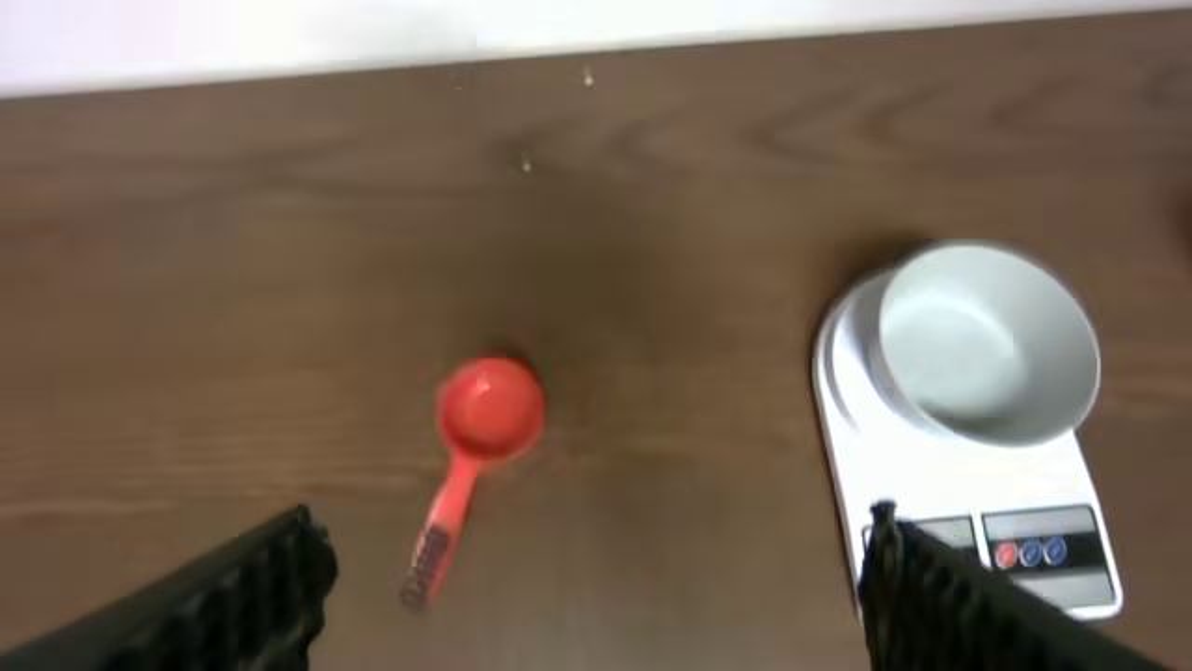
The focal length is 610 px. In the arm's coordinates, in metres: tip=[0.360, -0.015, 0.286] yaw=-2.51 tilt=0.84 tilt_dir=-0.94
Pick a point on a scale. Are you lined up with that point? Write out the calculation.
Scale: at (1002, 500)
Going straight down, the gripper lands at: (598, 572)
Offset right in the image ≈ 0.241 m
Offset up in the image ≈ 0.040 m
Image right, in the arm's axes = (cos(yaw), sin(yaw)) = (cos(-2.51), sin(-2.51)) = (-0.807, -0.590)
Image up, in the arm's axes = (-sin(yaw), cos(yaw)) = (0.590, -0.807)
Move = offset right * image right + offset up * image up = 0.241 * (-0.807, -0.590) + 0.040 * (0.590, -0.807) = (-0.171, -0.174) m
Target = tip + move = (0.360, -0.015) + (-0.171, -0.174) = (0.189, -0.189) m
Distance to move = sqrt((-0.171)^2 + (-0.174)^2) = 0.244 m
Lined up (within 0.02 m)? 0.244 >= 0.02, so no
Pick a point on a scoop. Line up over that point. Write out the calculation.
Scoop: at (490, 412)
Going straight down, the gripper lands at: (598, 572)
Offset right in the image ≈ -0.071 m
Offset up in the image ≈ 0.096 m
Image right, in the arm's axes = (cos(yaw), sin(yaw)) = (cos(-2.51), sin(-2.51)) = (-0.807, -0.590)
Image up, in the arm's axes = (-sin(yaw), cos(yaw)) = (0.590, -0.807)
Move = offset right * image right + offset up * image up = -0.071 * (-0.807, -0.590) + 0.096 * (0.590, -0.807) = (0.114, -0.036) m
Target = tip + move = (0.360, -0.015) + (0.114, -0.036) = (0.474, -0.051) m
Distance to move = sqrt(0.114^2 + (-0.036)^2) = 0.120 m
Lined up before the move (within 0.02 m)? 0.120 >= 0.02, so no
